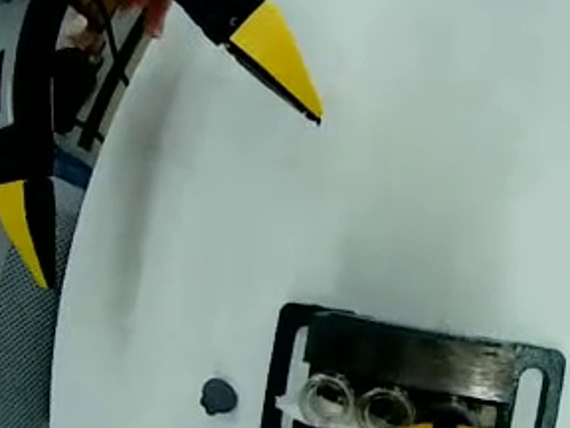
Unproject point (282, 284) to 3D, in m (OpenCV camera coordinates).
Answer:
(-0.002, 0.036, 0.218)

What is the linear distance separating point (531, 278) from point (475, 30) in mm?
154

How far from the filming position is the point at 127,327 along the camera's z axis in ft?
0.82

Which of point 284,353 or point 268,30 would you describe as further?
point 284,353

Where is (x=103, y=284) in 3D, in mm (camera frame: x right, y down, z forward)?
(-129, 45, 268)

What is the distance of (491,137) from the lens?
0.645 ft

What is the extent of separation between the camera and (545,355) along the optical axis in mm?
152

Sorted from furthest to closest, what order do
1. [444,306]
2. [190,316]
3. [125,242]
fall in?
1. [125,242]
2. [190,316]
3. [444,306]

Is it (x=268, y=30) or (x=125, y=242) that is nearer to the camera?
(x=268, y=30)

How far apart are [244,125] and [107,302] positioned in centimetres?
14.6

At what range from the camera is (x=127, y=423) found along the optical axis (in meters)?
0.23

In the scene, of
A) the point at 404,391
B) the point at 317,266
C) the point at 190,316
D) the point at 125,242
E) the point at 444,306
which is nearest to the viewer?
the point at 404,391

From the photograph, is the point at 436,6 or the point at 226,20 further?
the point at 436,6

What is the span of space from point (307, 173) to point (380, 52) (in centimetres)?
8.7

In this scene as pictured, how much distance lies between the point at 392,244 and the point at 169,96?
196mm

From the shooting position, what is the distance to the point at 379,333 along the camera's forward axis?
0.15 meters

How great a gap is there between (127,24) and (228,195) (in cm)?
150.6

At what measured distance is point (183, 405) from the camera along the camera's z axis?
22.2 centimetres

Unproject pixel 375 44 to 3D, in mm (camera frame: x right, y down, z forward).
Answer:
(50, -105, 241)

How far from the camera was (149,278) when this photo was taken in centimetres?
25.3

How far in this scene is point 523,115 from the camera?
19.3 centimetres

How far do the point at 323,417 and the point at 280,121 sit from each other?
0.17m

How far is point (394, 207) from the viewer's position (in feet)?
0.68
